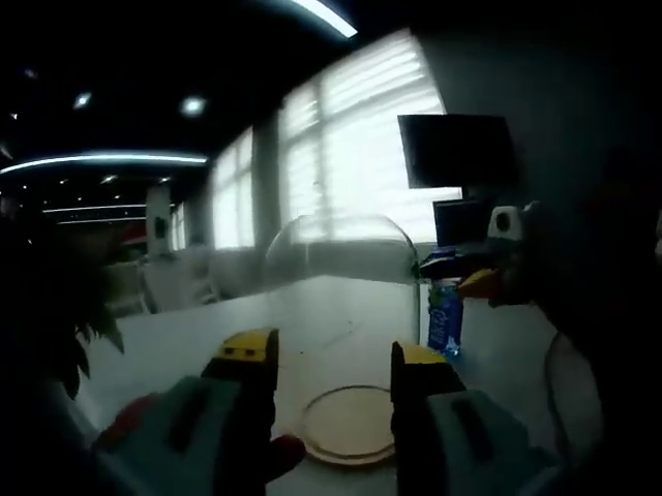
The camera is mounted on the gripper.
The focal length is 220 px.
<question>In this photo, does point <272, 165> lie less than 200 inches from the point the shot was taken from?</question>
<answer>Yes</answer>
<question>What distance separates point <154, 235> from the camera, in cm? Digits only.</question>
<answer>284.4</answer>
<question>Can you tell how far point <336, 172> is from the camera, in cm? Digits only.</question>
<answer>182.9</answer>
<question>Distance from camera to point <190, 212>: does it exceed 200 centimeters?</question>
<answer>Yes</answer>
